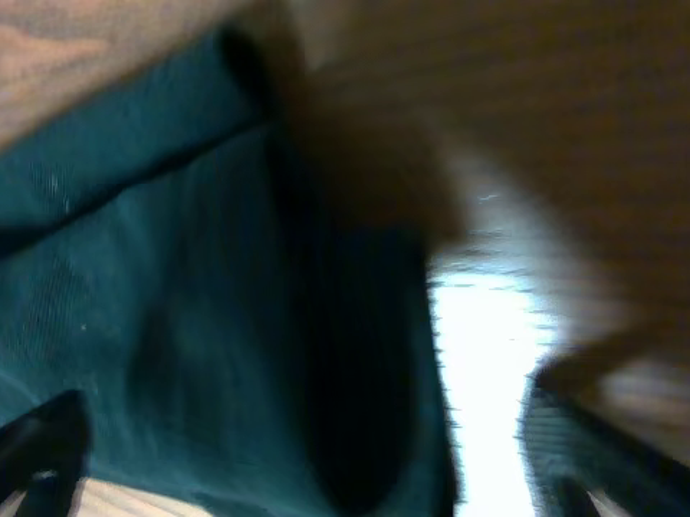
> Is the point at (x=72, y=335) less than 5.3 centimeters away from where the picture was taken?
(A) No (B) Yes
A
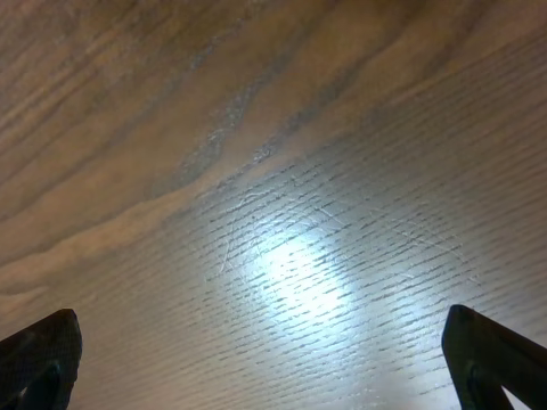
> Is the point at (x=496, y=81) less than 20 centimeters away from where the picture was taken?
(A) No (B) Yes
B
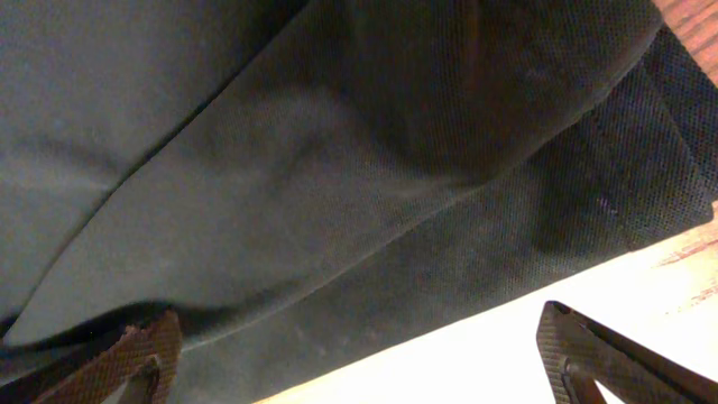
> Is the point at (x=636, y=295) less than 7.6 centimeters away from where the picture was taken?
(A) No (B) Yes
A
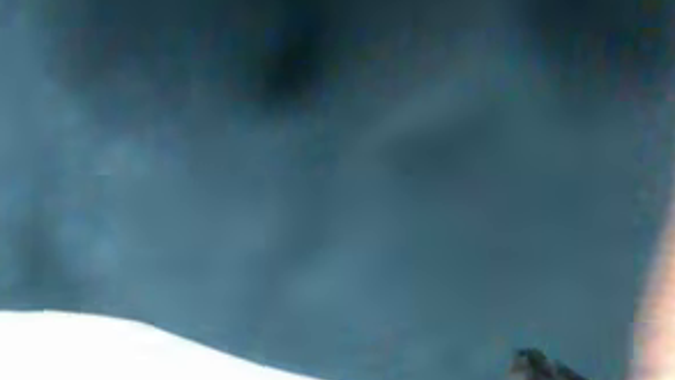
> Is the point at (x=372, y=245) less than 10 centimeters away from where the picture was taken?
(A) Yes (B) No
B
